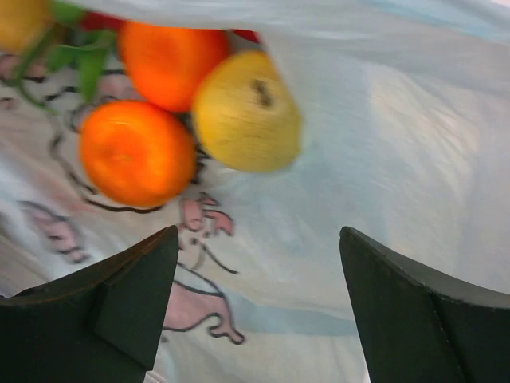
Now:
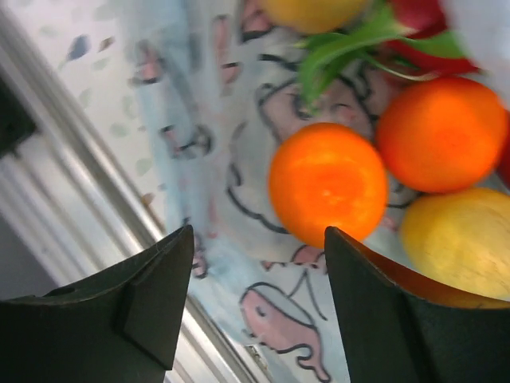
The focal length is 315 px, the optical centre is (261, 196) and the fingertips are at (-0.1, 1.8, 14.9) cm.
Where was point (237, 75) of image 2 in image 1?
[16, 105]
